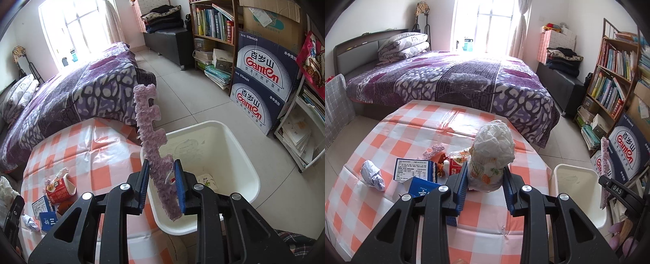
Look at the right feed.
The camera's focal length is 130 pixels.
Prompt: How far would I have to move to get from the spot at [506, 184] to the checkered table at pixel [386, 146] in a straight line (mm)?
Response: 382

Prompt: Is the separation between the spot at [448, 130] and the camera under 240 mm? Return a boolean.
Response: False

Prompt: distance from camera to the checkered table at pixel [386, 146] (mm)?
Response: 297

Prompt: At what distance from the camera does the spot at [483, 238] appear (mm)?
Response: 176

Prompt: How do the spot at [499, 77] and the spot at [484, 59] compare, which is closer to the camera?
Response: spot at [499, 77]

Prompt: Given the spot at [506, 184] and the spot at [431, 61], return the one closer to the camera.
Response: spot at [506, 184]

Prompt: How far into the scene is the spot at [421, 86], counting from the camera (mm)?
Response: 513

